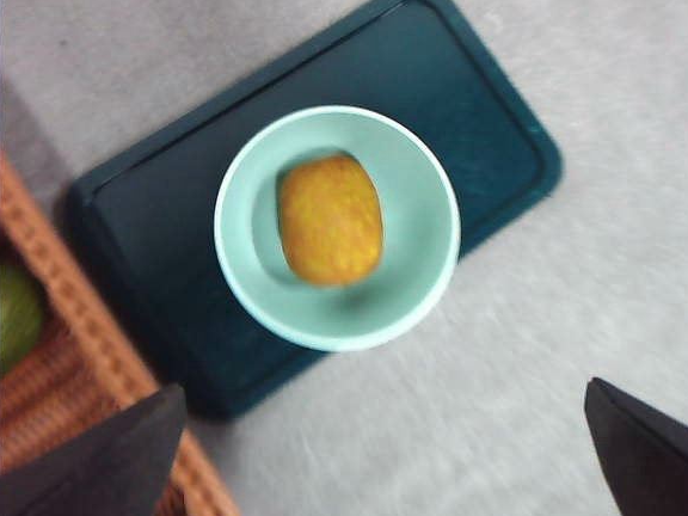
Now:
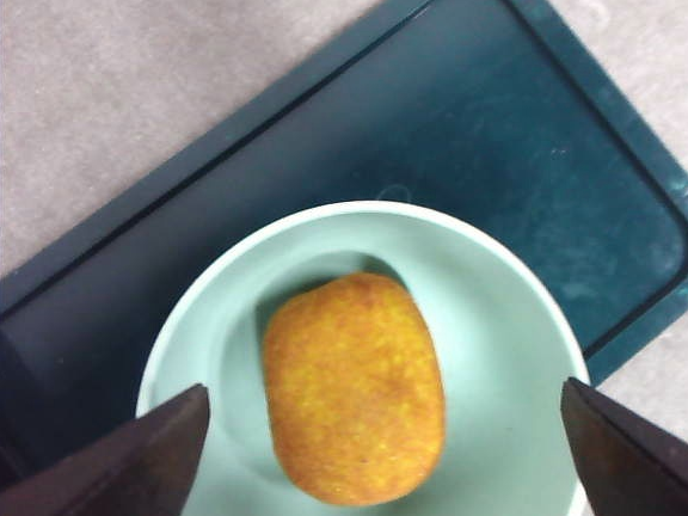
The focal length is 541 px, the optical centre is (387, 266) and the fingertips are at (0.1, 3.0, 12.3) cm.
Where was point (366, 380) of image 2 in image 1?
[338, 206]
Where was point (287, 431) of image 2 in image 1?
[292, 232]
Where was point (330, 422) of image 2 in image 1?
[317, 227]
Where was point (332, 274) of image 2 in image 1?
[321, 158]
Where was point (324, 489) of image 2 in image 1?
[312, 267]
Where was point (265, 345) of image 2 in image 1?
[282, 190]
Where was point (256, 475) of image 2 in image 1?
[271, 277]
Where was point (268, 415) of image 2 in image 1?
[279, 234]
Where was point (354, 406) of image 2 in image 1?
[330, 219]
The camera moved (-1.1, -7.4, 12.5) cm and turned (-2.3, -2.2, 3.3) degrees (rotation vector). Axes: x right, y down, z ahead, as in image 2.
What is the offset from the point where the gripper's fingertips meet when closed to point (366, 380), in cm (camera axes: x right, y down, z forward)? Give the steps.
Same point in image 1: (338, 206)
Lens distortion: small
With the camera's turn undone = (338, 206) rotated by (2.3, 2.2, -3.3) degrees = (355, 186)
Disparity in y = 186 - 380 = -194 px
Pixels from centre = 186 - 266 = -80 px
Depth = (focal length * move down - pixels from centre * move ahead) / disparity = (541 * (-7.4) - (-80) * 12.5) / (-194) = (-4003.4 - (-1000)) / (-194) = -3003.4 / (-194) = 15.5 cm
Right of the camera = (x - centre x) * depth / focal length = (366 - 387) * 15.5 / 541 = -0.6 cm
Down from the camera = (y - centre y) * depth / focal length = (380 - 266) * 15.5 / 541 = 3.3 cm
From the fingertips = (right, down, depth) - fingertips = (-0.6, 3.3, 15.5) - (0.1, 3.0, 12.3) = (-0.7, 0.3, 3.2) cm
Between the fingers? no
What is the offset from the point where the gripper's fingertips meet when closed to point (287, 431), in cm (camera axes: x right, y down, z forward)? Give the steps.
Same point in image 1: (292, 232)
Lens distortion: small
With the camera's turn undone = (292, 232) rotated by (2.3, 2.2, -3.3) degrees = (311, 215)
Disparity in y = 215 - 431 = -216 px
Pixels from centre = 215 - 266 = -51 px
Depth = (focal length * move down - pixels from centre * move ahead) / disparity = (541 * (-7.4) - (-51) * 12.5) / (-216) = (-4003.4 - (-637.5)) / (-216) = -3365.9 / (-216) = 15.6 cm
Right of the camera = (x - centre x) * depth / focal length = (287 - 387) * 15.6 / 541 = -2.9 cm
Down from the camera = (y - centre y) * depth / focal length = (431 - 266) * 15.6 / 541 = 4.8 cm
From the fingertips = (right, down, depth) - fingertips = (-2.9, 4.8, 15.6) - (0.1, 3.0, 12.3) = (-3.0, 1.8, 3.3) cm
Between the fingers? no
